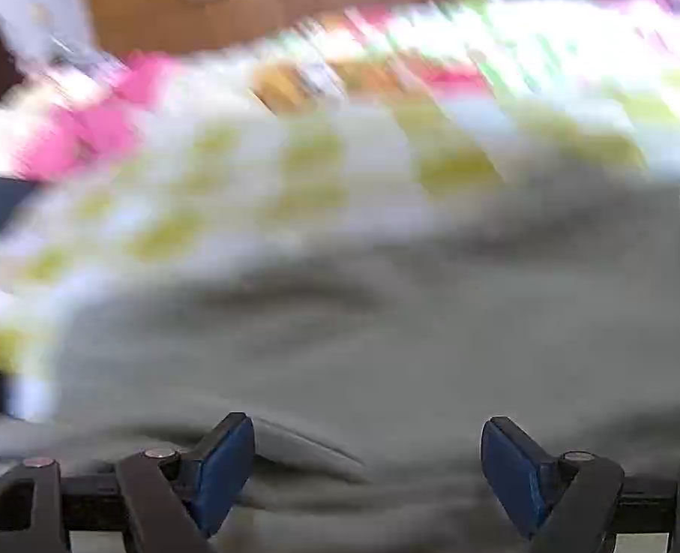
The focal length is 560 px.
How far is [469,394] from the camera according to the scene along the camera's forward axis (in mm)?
210

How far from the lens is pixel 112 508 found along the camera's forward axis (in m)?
0.088

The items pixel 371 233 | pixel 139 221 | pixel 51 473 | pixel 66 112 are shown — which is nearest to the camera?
pixel 51 473

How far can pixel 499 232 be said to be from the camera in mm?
301

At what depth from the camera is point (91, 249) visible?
42.1 cm

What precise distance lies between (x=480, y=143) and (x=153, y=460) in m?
0.388

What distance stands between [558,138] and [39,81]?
47.06 inches

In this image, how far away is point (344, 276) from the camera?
0.969ft

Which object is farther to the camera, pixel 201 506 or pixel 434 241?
pixel 434 241

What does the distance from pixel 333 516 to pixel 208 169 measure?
417 millimetres

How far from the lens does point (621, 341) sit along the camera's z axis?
210 mm

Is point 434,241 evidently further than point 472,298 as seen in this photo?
Yes

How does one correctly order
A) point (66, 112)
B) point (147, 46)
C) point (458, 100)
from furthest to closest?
1. point (147, 46)
2. point (66, 112)
3. point (458, 100)

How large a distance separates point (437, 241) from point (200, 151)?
1.206ft

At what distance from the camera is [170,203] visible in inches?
18.55

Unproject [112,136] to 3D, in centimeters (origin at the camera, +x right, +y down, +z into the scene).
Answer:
(-32.9, -20.2, 74.3)

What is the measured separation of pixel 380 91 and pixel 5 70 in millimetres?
1120

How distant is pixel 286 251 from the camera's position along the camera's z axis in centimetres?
34.4

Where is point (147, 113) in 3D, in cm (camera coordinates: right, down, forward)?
(-28.9, -24.3, 77.8)

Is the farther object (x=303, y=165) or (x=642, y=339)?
(x=303, y=165)

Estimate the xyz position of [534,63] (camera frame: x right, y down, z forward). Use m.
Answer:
(0.254, -0.284, 0.672)

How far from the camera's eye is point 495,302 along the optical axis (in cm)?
25.0

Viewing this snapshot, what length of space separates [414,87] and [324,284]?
48.3 centimetres
